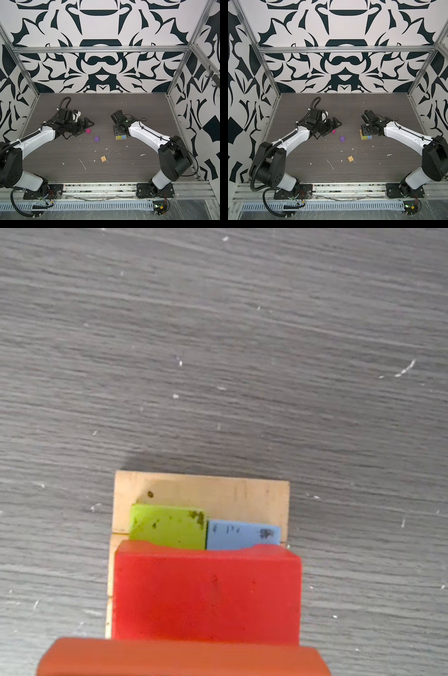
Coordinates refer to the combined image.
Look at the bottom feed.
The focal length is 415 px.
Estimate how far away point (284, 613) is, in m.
0.13
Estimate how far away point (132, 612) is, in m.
0.13
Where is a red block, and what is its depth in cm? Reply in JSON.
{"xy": [206, 599], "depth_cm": 12.7}
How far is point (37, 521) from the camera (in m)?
0.18
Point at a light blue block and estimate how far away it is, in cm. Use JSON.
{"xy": [244, 535], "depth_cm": 16.0}
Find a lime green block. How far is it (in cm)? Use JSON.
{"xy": [167, 527], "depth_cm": 15.8}
